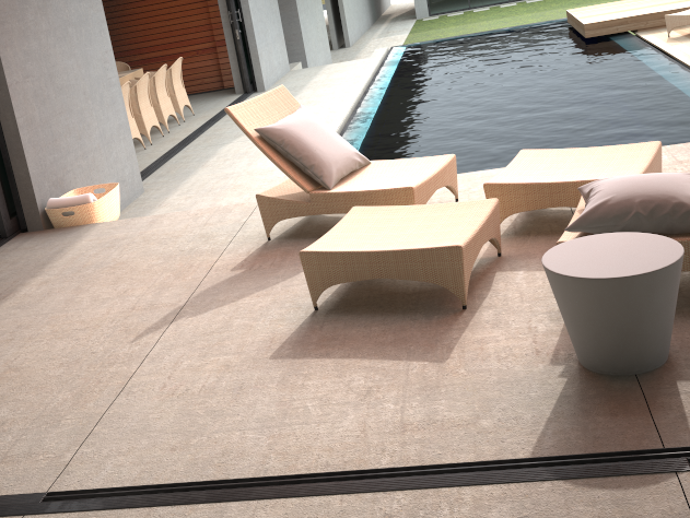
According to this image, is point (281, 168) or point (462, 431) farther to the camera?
point (281, 168)

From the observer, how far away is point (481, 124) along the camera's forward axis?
31.4 ft

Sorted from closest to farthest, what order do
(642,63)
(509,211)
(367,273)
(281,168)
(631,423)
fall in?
1. (631,423)
2. (367,273)
3. (509,211)
4. (281,168)
5. (642,63)

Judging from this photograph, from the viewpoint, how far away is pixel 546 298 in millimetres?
4223

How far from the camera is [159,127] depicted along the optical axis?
12.0m

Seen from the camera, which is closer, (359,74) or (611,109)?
(611,109)

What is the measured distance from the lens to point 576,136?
27.6 feet

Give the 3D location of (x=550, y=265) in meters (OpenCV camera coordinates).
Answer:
(0.72, 0.02, 3.46)

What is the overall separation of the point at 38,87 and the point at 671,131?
16.6 ft

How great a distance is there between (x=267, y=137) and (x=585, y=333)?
2689 mm

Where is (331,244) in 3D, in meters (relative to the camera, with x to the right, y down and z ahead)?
(-0.06, -0.07, 4.53)

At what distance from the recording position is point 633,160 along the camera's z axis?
5071 millimetres

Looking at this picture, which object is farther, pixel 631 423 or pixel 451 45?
pixel 451 45

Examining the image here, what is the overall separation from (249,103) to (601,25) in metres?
9.45

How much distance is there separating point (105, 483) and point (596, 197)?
7.35 ft

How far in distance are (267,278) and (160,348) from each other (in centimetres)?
88

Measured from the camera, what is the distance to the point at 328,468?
10.4 feet

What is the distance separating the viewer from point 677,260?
130 inches

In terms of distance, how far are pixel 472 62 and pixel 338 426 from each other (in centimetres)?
1117

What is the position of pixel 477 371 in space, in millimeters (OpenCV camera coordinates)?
(487, 411, 3668)

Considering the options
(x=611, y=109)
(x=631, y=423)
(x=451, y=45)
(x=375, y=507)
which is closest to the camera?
(x=375, y=507)

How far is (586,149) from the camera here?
17.8 ft

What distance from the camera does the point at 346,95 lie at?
12946mm
